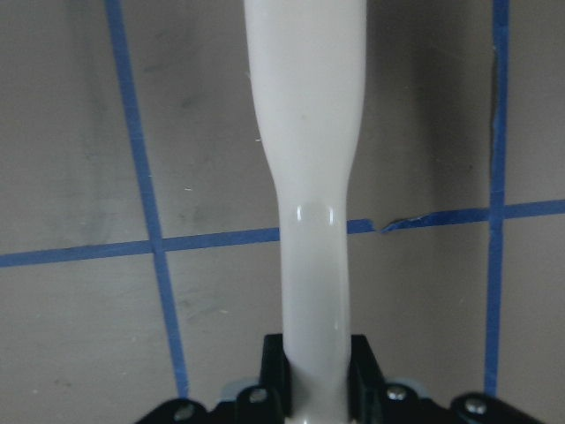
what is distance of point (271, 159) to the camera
~14.2 centimeters.

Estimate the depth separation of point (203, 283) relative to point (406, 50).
~5.0 centimeters.

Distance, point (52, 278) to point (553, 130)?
~36.3 centimeters.

